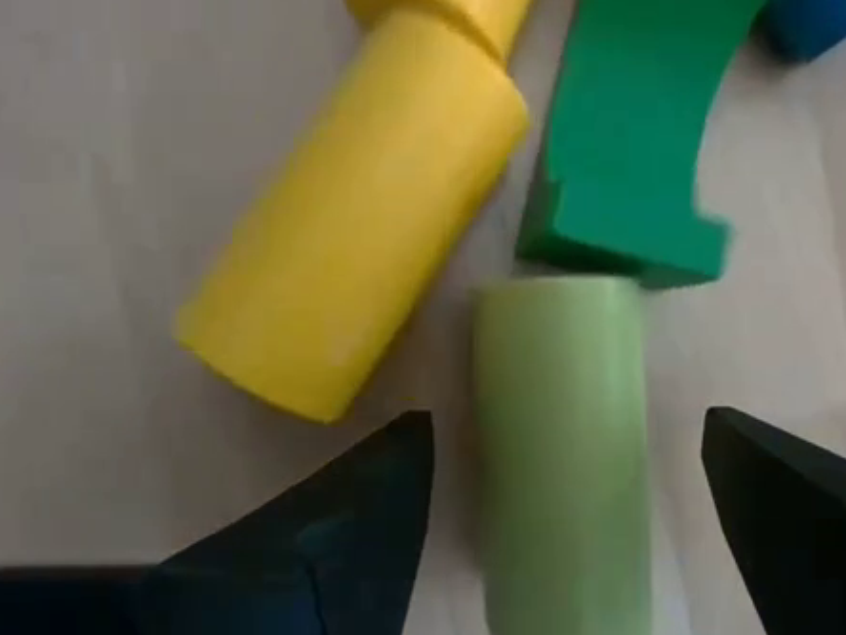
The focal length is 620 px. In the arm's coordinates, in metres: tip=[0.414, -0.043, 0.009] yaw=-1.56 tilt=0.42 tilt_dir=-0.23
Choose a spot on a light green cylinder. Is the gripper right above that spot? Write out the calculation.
Light green cylinder: at (559, 382)
Going straight down, the gripper lands at: (564, 443)
Error right in the image ~ -0.004 m
Error up in the image ~ 0.011 m
Image right, in the arm's axes = (cos(yaw), sin(yaw)) = (cos(-1.56), sin(-1.56)) = (0.011, -1.000)
Image up, in the arm's axes = (-sin(yaw), cos(yaw)) = (1.000, 0.011)
Move = error right * image right + error up * image up = -0.004 * (0.011, -1.000) + 0.011 * (1.000, 0.011) = (0.011, 0.004) m
New position = tip + move = (0.414, -0.043) + (0.011, 0.004) = (0.425, -0.039) m
Distance to move = sqrt(0.011**2 + 0.004**2) = 0.012 m
Lined up (within 0.02 m)? 0.012 < 0.02, so yes
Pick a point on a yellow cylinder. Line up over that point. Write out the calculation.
Yellow cylinder: at (292, 317)
Going straight down, the gripper lands at: (564, 443)
Error right in the image ~ -0.044 m
Error up in the image ~ 0.020 m
Image right, in the arm's axes = (cos(yaw), sin(yaw)) = (cos(-1.56), sin(-1.56)) = (0.011, -1.000)
Image up, in the arm's axes = (-sin(yaw), cos(yaw)) = (1.000, 0.011)
Move = error right * image right + error up * image up = -0.044 * (0.011, -1.000) + 0.020 * (1.000, 0.011) = (0.020, 0.044) m
New position = tip + move = (0.414, -0.043) + (0.020, 0.044) = (0.434, 0.001) m
Distance to move = sqrt(0.020**2 + 0.044**2) = 0.048 m
Lined up before moving (within 0.02 m)? 0.048 >= 0.02, so no
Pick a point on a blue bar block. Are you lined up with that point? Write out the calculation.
Blue bar block: at (808, 29)
Going straight down, the gripper lands at: (564, 443)
Error right in the image ~ 0.044 m
Error up in the image ~ 0.075 m
Image right, in the arm's axes = (cos(yaw), sin(yaw)) = (cos(-1.56), sin(-1.56)) = (0.011, -1.000)
Image up, in the arm's axes = (-sin(yaw), cos(yaw)) = (1.000, 0.011)
Move = error right * image right + error up * image up = 0.044 * (0.011, -1.000) + 0.075 * (1.000, 0.011) = (0.075, -0.043) m
New position = tip + move = (0.414, -0.043) + (0.075, -0.043) = (0.489, -0.086) m
Distance to move = sqrt(0.075**2 + (-0.043)**2) = 0.086 m
Lined up (within 0.02 m)? 0.086 >= 0.02, so no
